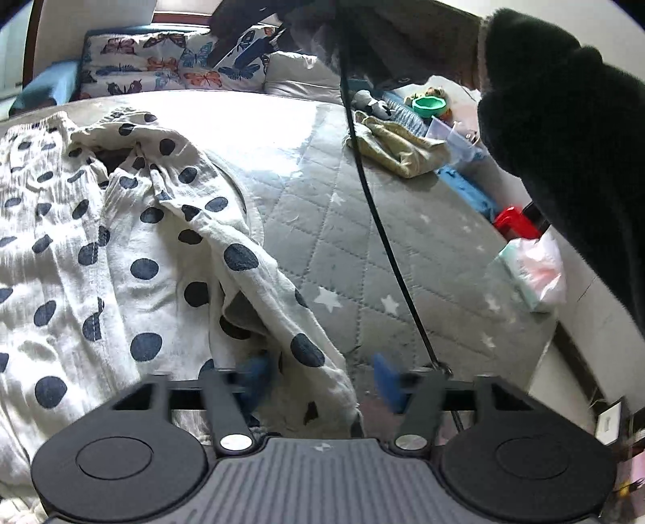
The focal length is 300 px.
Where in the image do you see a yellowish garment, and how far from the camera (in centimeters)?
[399,149], 49.3 centimeters

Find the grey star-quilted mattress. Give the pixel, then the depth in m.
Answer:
[363, 250], 0.288 m

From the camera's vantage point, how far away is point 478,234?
0.45 meters

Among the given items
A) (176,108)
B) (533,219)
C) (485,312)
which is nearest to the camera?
(485,312)

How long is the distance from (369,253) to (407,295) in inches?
2.22

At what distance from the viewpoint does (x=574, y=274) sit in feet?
4.72

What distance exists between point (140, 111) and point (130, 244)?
0.24 meters

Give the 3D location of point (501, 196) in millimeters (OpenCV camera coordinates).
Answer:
(1248, -606, 1769)

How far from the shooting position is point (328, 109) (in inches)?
23.41

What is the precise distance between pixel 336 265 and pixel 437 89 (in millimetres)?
2365

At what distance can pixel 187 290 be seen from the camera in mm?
186

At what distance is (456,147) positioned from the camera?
1.68m

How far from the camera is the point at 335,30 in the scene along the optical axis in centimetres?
15.4

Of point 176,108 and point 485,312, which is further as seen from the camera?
point 176,108

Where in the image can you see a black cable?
[383, 234]

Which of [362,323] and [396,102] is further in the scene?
[396,102]

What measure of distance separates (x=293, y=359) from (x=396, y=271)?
0.16 meters

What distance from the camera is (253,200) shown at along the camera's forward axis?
0.900ft

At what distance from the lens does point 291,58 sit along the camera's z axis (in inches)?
60.88

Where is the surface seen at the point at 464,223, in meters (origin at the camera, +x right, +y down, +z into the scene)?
(0.234, -0.098, 0.450)
